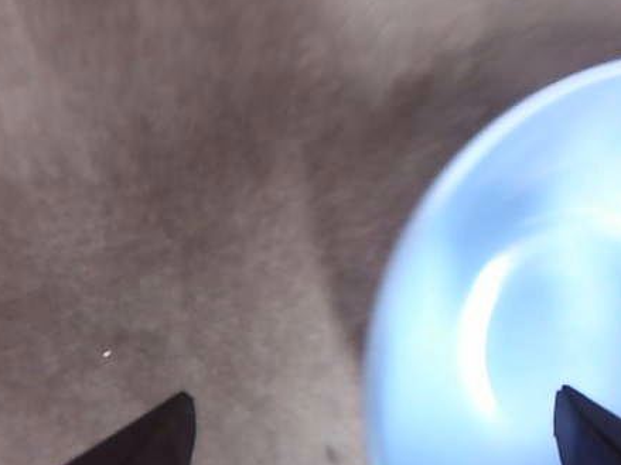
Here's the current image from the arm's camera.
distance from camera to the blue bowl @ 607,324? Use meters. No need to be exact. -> 0.17
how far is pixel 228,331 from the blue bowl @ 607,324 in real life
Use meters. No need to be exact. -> 0.10
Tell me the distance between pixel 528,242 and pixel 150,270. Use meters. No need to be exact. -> 0.10
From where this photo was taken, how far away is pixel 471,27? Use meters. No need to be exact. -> 0.18
